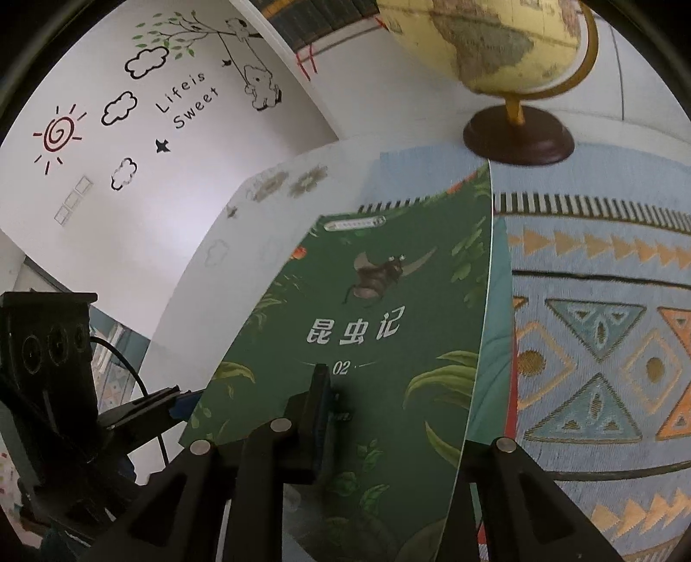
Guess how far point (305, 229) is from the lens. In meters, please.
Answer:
That's 0.308 m.
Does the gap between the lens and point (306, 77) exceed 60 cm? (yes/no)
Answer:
no
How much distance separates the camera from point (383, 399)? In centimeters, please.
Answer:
Approximately 10.0 cm.
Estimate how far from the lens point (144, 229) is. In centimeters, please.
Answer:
It's roughly 96.0 cm from the lens.
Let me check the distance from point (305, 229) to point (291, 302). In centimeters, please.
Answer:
Straight line: 16.4 cm.
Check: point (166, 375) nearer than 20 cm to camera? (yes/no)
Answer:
no
